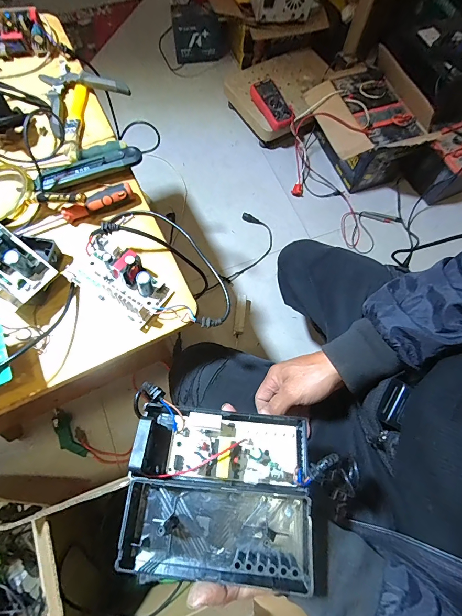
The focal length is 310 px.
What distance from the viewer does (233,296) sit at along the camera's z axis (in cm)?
96.4

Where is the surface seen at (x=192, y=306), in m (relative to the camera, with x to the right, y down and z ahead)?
(-0.050, -0.002, 0.403)

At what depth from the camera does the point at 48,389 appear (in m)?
0.37

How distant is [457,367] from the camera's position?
351mm

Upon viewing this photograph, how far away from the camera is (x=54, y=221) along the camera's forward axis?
0.42 meters

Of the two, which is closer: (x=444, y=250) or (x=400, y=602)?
(x=400, y=602)

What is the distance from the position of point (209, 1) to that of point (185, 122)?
0.39 metres

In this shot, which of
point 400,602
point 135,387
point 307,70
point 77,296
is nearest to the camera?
point 400,602

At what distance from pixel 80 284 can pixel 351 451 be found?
0.42 meters

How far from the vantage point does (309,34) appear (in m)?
1.12

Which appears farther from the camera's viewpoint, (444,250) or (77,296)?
(444,250)

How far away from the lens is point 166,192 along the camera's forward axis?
3.564 feet

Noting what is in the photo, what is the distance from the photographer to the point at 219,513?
0.32 m

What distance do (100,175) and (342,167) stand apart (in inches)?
37.05

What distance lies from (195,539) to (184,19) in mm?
1544

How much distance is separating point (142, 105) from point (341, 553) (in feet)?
4.43

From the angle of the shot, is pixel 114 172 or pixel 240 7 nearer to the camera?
pixel 114 172

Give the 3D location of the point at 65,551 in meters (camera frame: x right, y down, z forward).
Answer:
(-0.331, 0.487, 0.626)

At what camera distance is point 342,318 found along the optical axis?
54.8 centimetres

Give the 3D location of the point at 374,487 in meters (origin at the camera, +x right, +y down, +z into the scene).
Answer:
(0.191, 0.239, 0.417)

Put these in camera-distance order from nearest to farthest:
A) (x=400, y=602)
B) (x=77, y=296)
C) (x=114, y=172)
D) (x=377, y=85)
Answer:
(x=400, y=602) < (x=77, y=296) < (x=114, y=172) < (x=377, y=85)

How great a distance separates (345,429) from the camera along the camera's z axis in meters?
0.45

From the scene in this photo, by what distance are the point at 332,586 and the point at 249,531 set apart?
0.09 m
